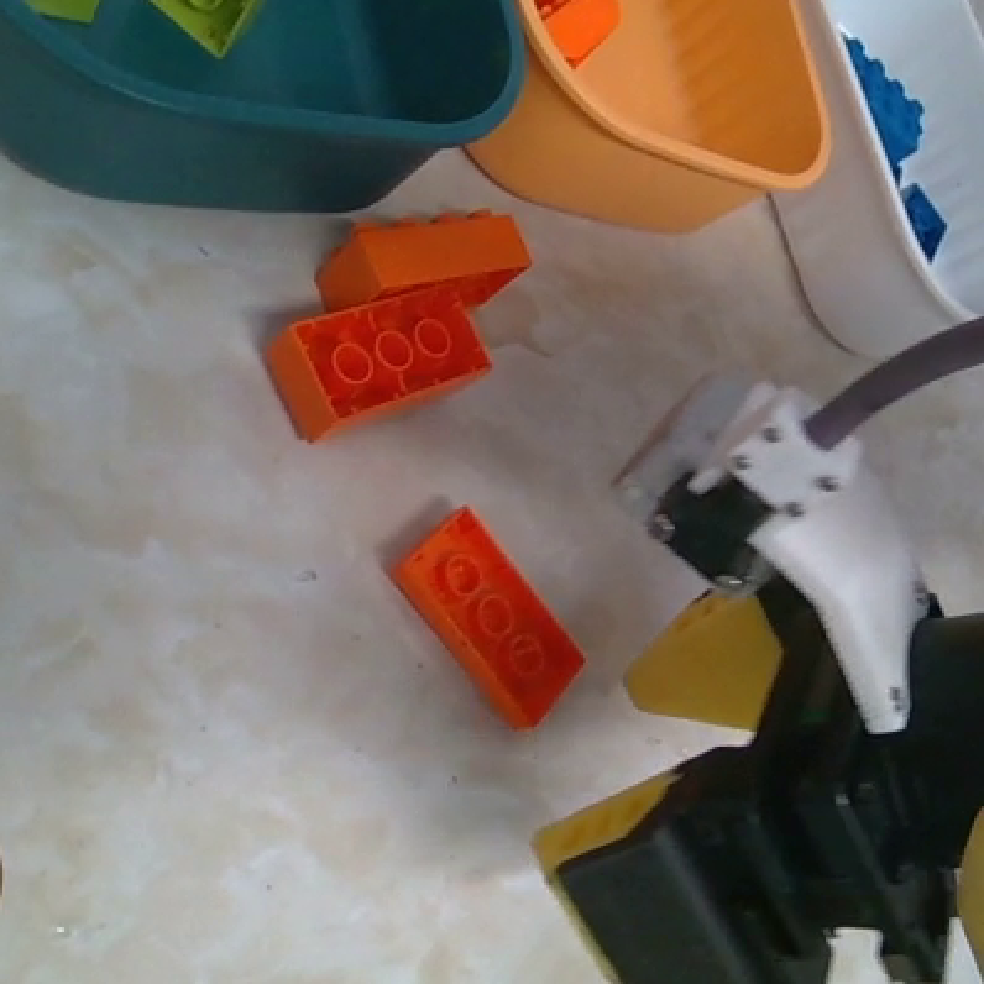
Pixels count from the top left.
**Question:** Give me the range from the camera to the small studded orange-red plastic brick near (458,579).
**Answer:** Roughly 29.9 centimetres

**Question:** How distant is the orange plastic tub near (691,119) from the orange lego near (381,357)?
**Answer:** Roughly 24.0 centimetres

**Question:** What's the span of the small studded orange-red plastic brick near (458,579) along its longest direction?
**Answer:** Roughly 6.3 centimetres

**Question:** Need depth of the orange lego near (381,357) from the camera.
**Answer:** Roughly 29.1 centimetres

